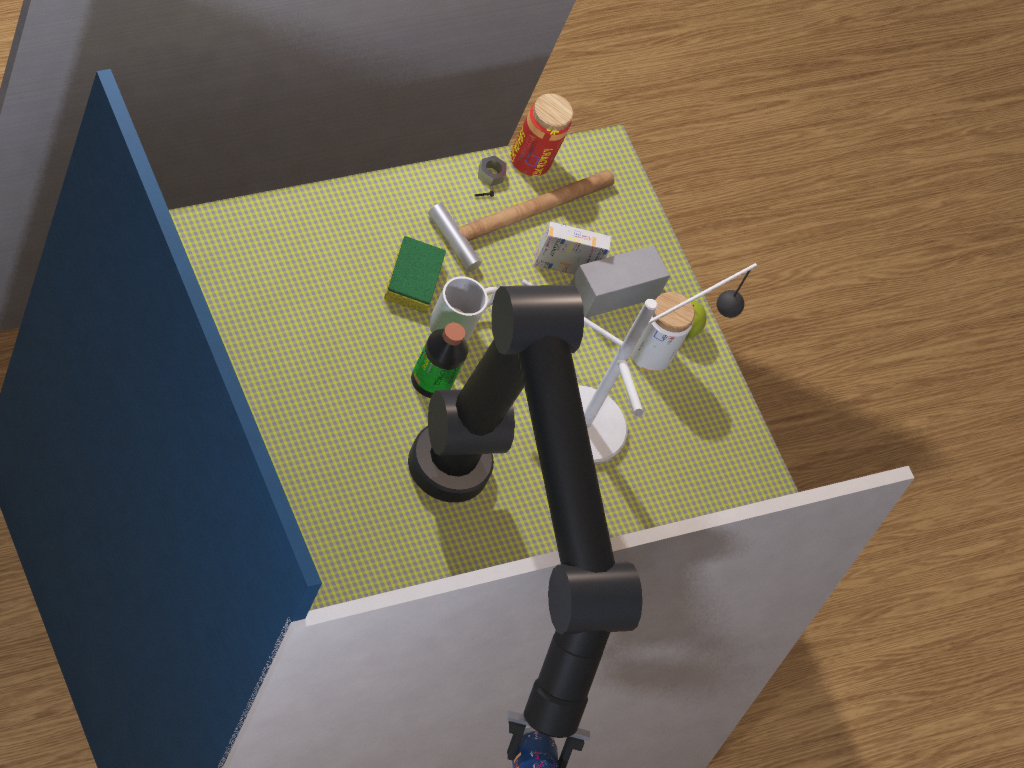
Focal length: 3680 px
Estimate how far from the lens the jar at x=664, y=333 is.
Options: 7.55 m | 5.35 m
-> 5.35 m
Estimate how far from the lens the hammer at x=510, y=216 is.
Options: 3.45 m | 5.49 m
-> 5.49 m
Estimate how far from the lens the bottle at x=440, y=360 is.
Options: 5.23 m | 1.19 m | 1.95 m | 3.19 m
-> 5.23 m
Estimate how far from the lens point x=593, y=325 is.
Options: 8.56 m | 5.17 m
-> 5.17 m
